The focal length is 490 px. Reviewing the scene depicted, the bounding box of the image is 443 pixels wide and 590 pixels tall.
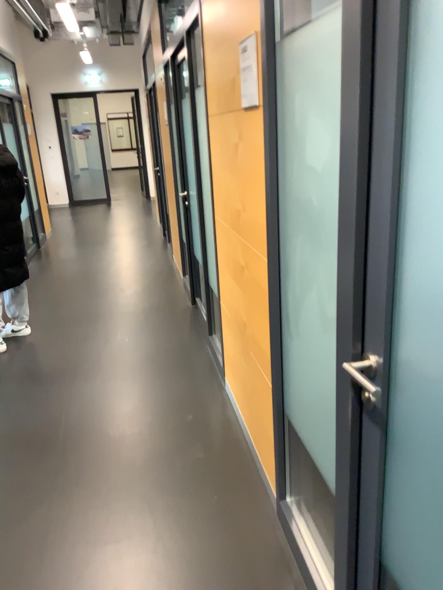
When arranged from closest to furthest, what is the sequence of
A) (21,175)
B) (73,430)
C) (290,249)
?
1. (290,249)
2. (73,430)
3. (21,175)

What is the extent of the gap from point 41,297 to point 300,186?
12.9 feet

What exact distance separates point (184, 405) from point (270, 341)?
1155mm

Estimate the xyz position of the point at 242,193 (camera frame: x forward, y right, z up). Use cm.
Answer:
(196, 9, 38)

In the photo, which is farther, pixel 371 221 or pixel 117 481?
pixel 117 481

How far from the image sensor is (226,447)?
95.1 inches

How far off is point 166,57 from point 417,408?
4086 mm

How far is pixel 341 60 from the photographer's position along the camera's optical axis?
0.95 m

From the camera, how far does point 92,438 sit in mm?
2553

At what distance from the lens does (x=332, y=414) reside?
129cm

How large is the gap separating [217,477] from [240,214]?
118 cm

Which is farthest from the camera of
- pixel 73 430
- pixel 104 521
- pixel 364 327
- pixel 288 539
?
pixel 73 430

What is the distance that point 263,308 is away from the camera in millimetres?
1854

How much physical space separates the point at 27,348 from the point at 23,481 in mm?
1641

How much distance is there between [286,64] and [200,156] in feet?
5.44

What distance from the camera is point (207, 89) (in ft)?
7.53

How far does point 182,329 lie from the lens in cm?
388

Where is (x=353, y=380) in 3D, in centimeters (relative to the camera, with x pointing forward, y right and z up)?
(110, 30, -21)

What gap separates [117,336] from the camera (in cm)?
382

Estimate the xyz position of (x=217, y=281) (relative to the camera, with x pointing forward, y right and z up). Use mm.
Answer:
(2684, -20, 40)

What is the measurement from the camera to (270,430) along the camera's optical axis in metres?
2.02

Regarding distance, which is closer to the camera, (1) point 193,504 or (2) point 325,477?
(2) point 325,477

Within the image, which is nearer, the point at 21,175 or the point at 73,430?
the point at 73,430
